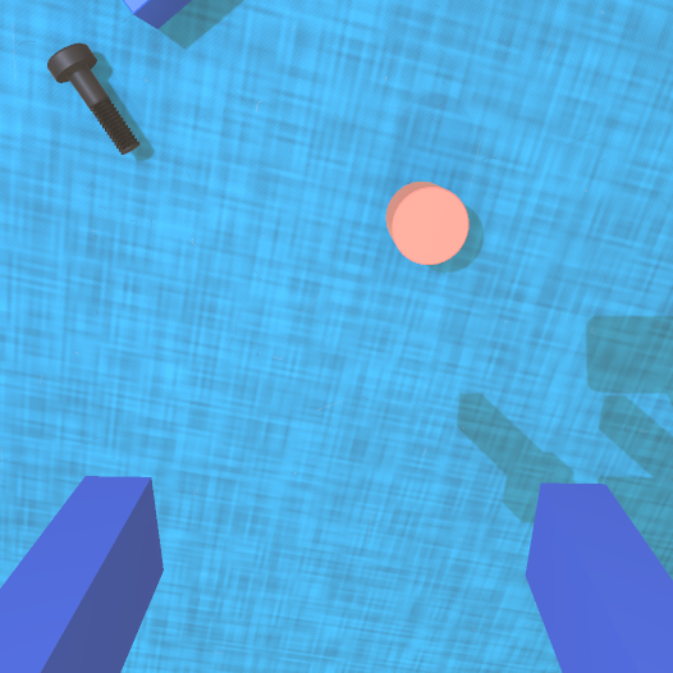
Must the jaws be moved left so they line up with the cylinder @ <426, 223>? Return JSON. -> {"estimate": false}
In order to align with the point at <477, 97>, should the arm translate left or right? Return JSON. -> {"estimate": "right"}
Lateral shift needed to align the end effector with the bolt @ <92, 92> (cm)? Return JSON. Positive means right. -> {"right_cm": -12.9}
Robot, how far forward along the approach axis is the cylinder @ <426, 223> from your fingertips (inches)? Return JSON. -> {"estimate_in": 8.5}
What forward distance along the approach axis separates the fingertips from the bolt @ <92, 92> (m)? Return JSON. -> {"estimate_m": 0.234}
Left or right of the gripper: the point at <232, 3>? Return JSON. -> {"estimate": "left"}
